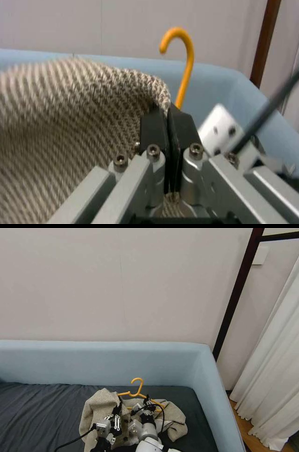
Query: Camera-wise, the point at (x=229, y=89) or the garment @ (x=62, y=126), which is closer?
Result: the garment @ (x=62, y=126)
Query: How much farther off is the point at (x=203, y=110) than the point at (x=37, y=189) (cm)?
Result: roughly 55cm
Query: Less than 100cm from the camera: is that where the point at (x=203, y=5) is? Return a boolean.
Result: true
